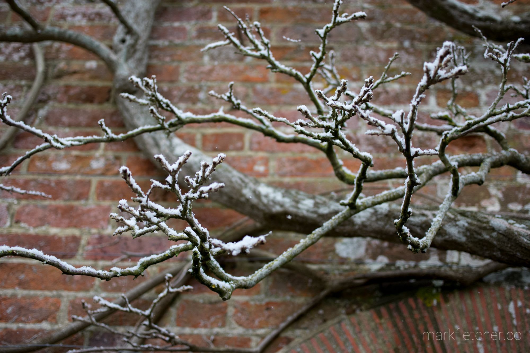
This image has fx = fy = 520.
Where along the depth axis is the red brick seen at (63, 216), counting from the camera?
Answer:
3.9 feet
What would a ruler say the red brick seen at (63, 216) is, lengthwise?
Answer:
0.7 feet
